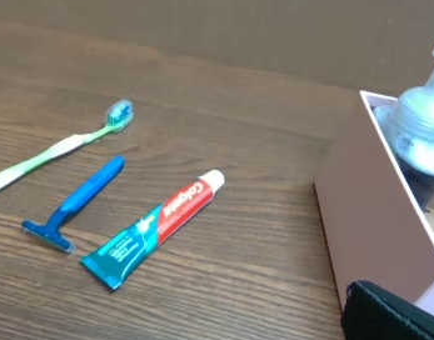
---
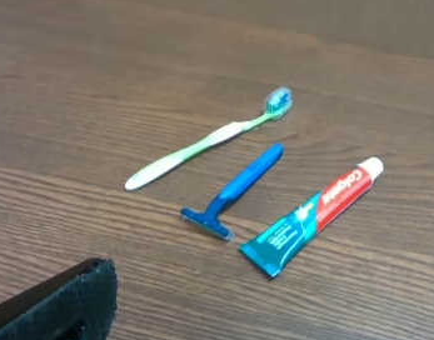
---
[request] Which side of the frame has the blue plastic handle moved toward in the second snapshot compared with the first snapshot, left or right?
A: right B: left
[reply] A: right
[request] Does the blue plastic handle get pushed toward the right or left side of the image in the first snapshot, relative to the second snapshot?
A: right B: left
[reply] B: left
